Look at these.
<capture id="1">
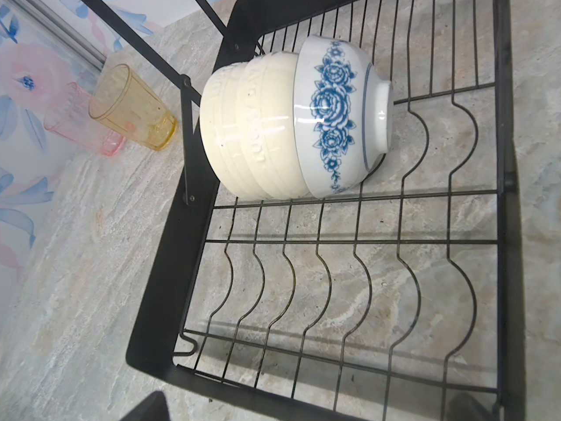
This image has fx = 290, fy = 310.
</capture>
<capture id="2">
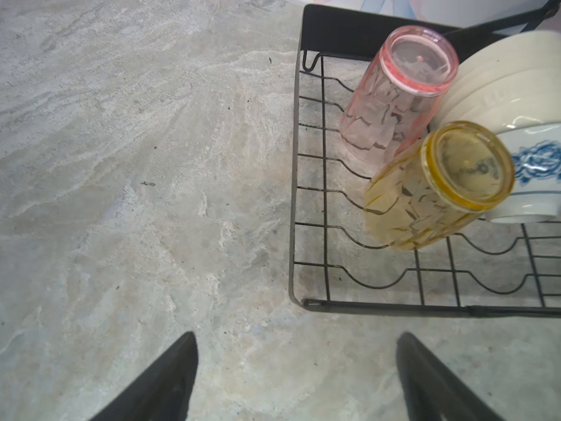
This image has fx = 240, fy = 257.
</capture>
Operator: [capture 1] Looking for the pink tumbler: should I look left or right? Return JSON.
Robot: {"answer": "left"}
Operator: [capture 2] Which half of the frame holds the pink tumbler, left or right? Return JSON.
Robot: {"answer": "right"}
